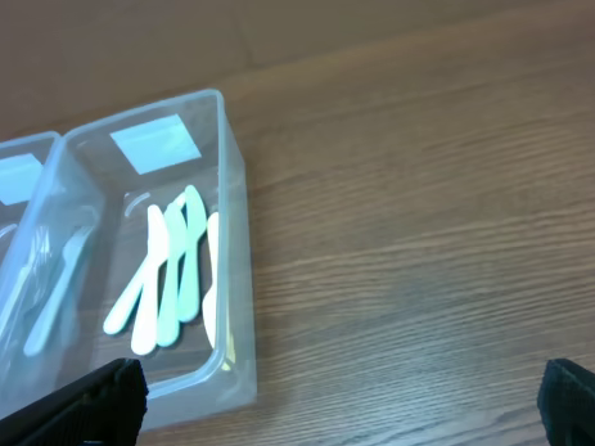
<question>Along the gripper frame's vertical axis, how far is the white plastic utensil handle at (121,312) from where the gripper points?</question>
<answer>17.2cm down.</answer>
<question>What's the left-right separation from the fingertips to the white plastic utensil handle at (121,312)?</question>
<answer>21.1cm to the left.</answer>
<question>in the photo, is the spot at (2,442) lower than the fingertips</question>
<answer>Yes.</answer>
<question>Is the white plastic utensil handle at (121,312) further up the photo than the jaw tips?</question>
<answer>Yes.</answer>
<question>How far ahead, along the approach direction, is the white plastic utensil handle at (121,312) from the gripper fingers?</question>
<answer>26.2cm.</answer>
